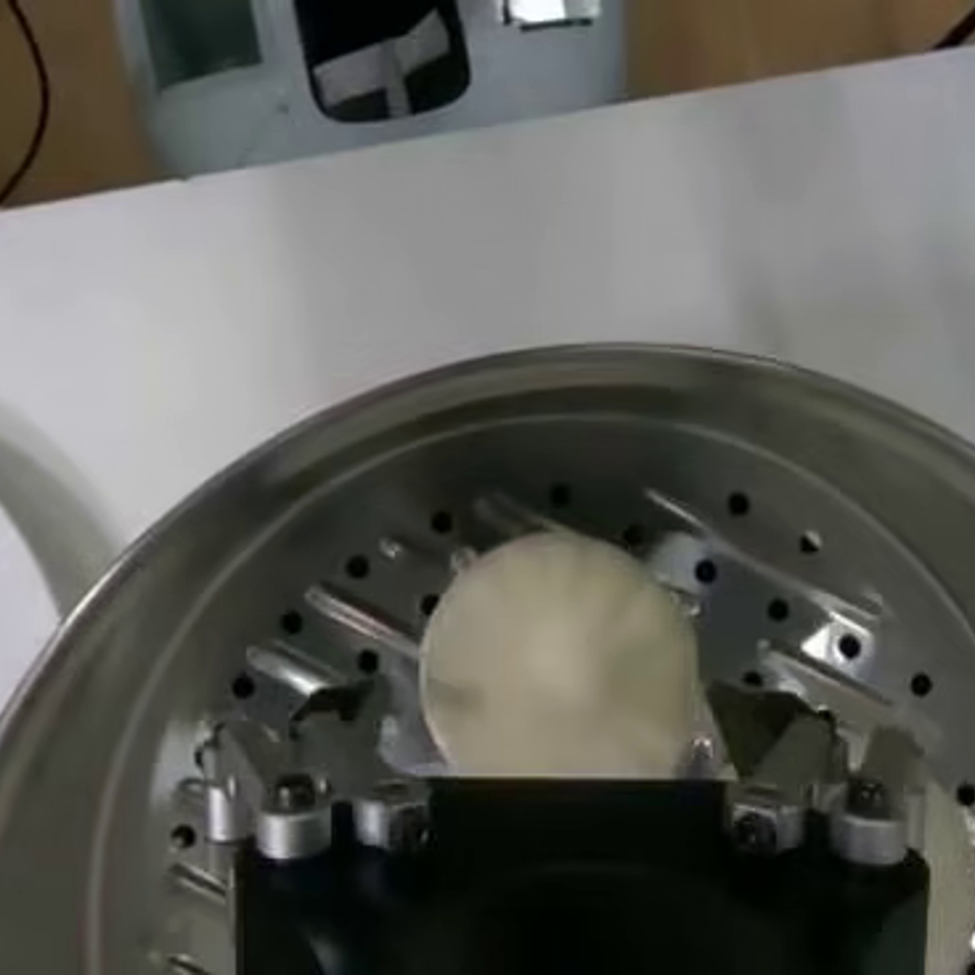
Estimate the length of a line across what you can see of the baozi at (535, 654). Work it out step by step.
Real size ≈ 7.7 cm
Opposite edges: (419, 654), (695, 654)
Apparent size = 695 - 419 = 276 px
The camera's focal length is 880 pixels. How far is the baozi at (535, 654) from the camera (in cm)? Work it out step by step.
Depth = focal length × real size / apparent size = 880 × 7.7 / 276 = 24.6 cm
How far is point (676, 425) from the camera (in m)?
0.26
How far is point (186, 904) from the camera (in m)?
0.26
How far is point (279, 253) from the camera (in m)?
0.41
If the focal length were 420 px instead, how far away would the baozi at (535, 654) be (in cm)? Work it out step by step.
Depth = focal length × real size / apparent size = 420 × 7.7 / 276 = 11.7 cm
